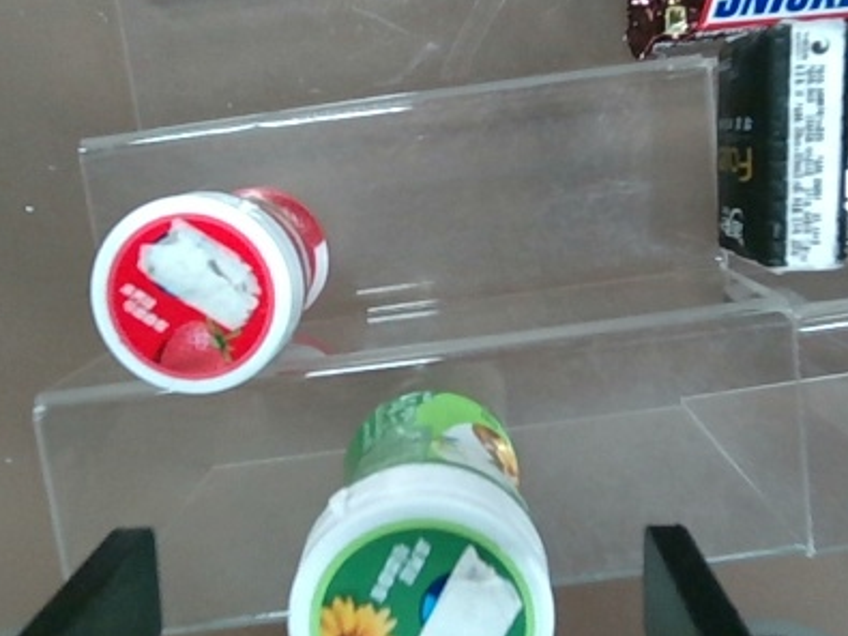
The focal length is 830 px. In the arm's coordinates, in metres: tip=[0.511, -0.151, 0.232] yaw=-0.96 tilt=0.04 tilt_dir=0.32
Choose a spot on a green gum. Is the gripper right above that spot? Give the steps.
Green gum: at (421, 591)
Where the gripper would land: (408, 508)
Gap right in the image ≈ 0.002 m
Gap up in the image ≈ -0.016 m
Image right, in the arm's axes = (cos(yaw), sin(yaw)) = (cos(-0.96), sin(-0.96)) = (0.574, -0.819)
Image up, in the arm's axes = (-sin(yaw), cos(yaw)) = (0.819, 0.574)
Move = gap right * image right + gap up * image up = 0.002 * (0.574, -0.819) + (-0.016) * (0.819, 0.574) = (-0.012, -0.011) m
Target = tip + move = (0.511, -0.151) + (-0.012, -0.011) = (0.499, -0.162) m
Length of the move = sqrt((-0.012)^2 + (-0.011)^2) = 0.016 m
Lined up (within 0.02 m)? 0.016 < 0.02, so yes
